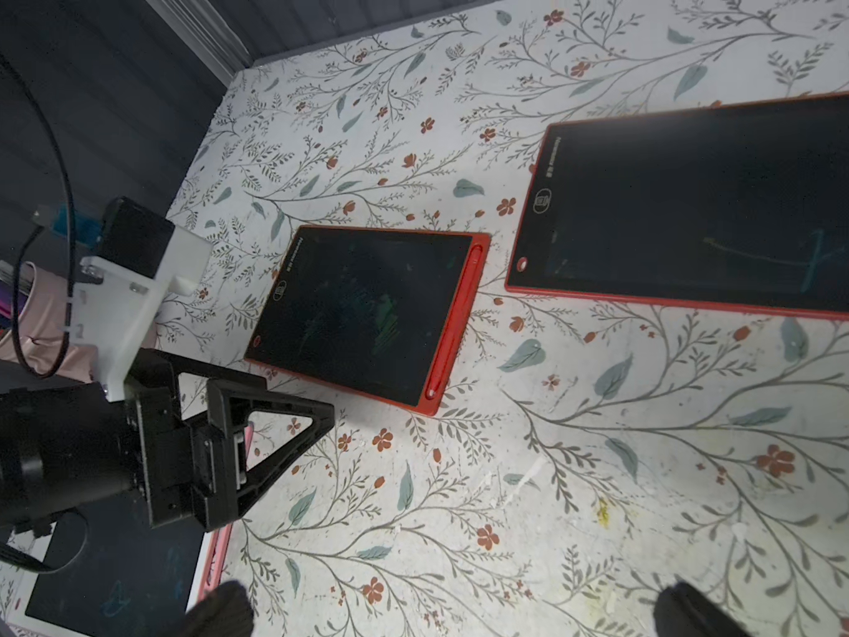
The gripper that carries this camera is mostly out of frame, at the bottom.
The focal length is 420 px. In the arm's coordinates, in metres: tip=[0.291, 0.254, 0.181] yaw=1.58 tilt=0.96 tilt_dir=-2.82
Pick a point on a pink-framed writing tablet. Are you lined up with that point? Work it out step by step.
Pink-framed writing tablet: at (119, 577)
Where the gripper would land if lowered straight down: (580, 587)
Error right in the picture ≈ -0.408 m
Error up in the picture ≈ 0.001 m
Picture right, in the arm's axes = (cos(yaw), sin(yaw)) = (cos(1.58), sin(1.58)) = (-0.009, 1.000)
Picture up, in the arm's axes = (-sin(yaw), cos(yaw)) = (-1.000, -0.009)
Move = error right × picture right + error up × picture up = -0.408 × (-0.009, 1.000) + 0.001 × (-1.000, -0.009) = (0.003, -0.408) m
New position = tip + move = (0.291, 0.254) + (0.003, -0.408) = (0.294, -0.154) m
Length of the move = √(0.003² + (-0.408)²) = 0.408 m
Lined up (within 0.02 m)? 0.408 ≥ 0.02, so no
